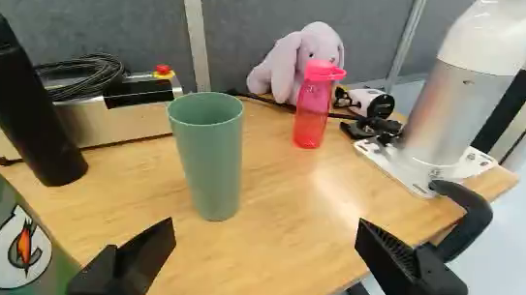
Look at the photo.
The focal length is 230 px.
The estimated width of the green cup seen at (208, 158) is 2.8 in.
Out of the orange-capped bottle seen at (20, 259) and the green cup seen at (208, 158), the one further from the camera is the green cup.
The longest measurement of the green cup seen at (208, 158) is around 6.9 in.
